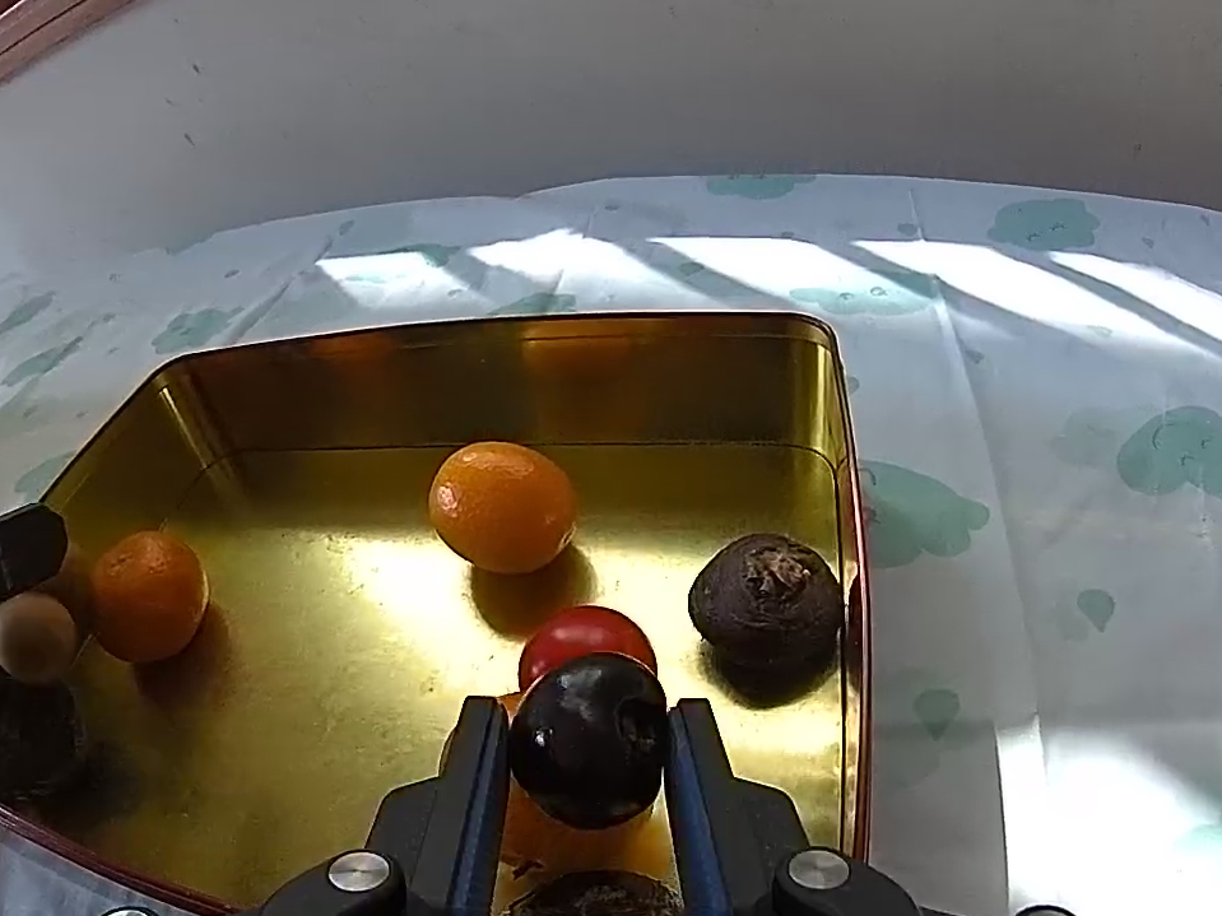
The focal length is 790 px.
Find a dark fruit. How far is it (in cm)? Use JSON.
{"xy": [590, 734], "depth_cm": 11.0}
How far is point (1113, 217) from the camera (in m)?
0.32
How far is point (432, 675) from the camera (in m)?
0.20
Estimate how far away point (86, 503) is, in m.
0.22
